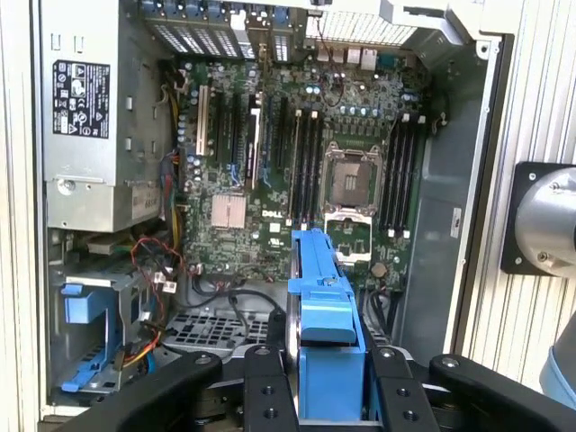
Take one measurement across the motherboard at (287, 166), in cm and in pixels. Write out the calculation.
Actual size ≈ 31.5 cm
Edges: (182, 161), (419, 174)
Apparent size = √((419 - 182)² + (174 - 161)²) = 237 px
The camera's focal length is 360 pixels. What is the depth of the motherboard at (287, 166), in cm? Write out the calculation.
Distance = focal length × actual size / apparent size = 360 × 31.5 / 237 = 47.8 cm
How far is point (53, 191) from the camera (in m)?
0.33
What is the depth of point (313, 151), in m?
0.47
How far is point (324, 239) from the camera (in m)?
0.20
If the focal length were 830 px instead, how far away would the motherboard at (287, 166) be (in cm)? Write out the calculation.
Distance = focal length × actual size / apparent size = 830 × 31.5 / 237 = 110.3 cm
